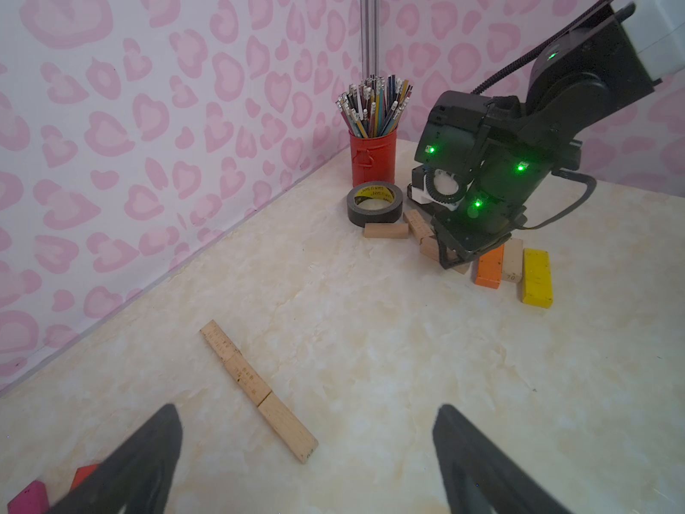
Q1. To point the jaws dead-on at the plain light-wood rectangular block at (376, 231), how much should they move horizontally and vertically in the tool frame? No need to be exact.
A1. 12 cm to the right / 11 cm down

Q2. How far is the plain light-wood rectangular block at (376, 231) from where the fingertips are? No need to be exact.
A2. 44 cm

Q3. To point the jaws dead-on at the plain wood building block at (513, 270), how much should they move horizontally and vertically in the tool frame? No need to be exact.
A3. 29 cm to the right / 11 cm down

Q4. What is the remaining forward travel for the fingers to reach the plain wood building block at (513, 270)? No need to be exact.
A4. 29 cm

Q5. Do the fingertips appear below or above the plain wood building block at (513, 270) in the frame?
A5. below

